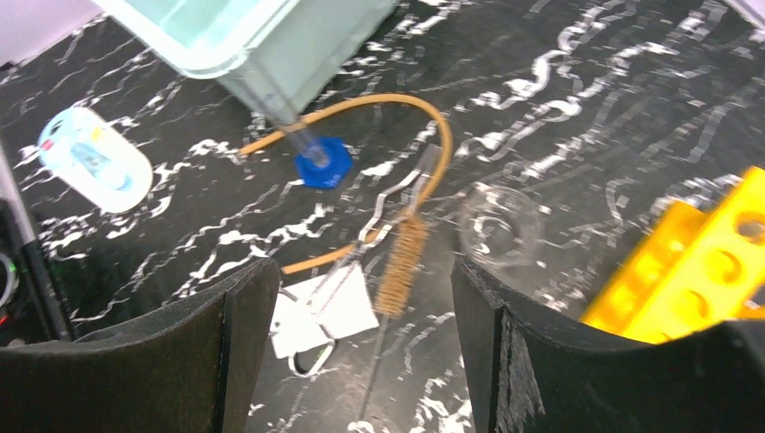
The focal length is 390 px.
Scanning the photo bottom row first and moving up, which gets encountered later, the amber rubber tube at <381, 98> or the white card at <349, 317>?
the amber rubber tube
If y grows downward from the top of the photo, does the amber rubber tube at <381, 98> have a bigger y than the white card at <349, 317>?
no
